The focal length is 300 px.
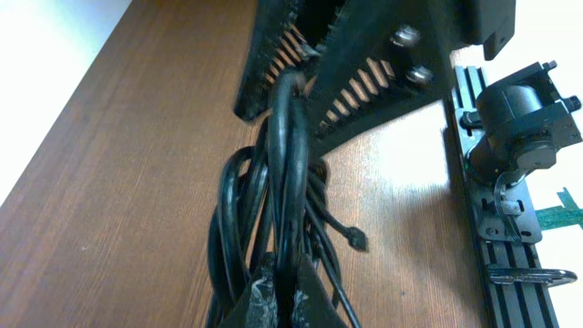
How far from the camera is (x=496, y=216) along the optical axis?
1.186ft

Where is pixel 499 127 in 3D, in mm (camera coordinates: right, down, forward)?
(209, -38, 296)

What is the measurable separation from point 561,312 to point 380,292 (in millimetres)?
196

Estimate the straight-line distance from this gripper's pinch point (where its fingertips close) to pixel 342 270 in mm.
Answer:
310

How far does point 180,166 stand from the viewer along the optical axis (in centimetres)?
49.7

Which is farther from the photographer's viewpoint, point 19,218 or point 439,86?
point 19,218

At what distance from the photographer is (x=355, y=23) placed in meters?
0.096

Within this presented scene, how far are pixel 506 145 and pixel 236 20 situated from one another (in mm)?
607

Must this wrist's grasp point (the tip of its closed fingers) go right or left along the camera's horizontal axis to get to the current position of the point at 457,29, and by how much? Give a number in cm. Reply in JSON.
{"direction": "right", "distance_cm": 6.9}

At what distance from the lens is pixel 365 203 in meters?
0.423

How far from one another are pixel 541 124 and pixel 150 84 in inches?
25.13

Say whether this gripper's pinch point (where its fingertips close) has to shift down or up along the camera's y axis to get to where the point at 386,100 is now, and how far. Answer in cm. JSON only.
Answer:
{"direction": "up", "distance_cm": 6.1}

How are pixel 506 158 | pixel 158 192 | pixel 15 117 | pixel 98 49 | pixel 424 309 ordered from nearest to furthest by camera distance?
pixel 506 158 → pixel 424 309 → pixel 158 192 → pixel 15 117 → pixel 98 49

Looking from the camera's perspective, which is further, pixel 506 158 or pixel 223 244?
pixel 506 158

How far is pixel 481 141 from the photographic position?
0.369m

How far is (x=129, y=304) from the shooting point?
0.394m

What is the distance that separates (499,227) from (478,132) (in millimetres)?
143

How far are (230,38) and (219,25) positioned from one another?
63mm

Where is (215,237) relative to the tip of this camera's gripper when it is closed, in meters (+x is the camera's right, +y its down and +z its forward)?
(-0.027, -0.007, 0.013)

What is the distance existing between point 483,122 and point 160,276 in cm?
45.0

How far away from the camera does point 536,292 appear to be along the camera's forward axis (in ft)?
1.070

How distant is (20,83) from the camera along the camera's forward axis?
1.743ft

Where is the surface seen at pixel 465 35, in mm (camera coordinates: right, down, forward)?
(72, -53, 121)

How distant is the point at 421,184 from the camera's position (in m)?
0.426

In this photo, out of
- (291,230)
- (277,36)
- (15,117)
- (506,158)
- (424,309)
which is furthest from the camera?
(15,117)

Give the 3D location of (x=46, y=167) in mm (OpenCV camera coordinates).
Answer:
(-448, 5, 535)

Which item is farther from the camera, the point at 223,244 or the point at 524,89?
the point at 524,89
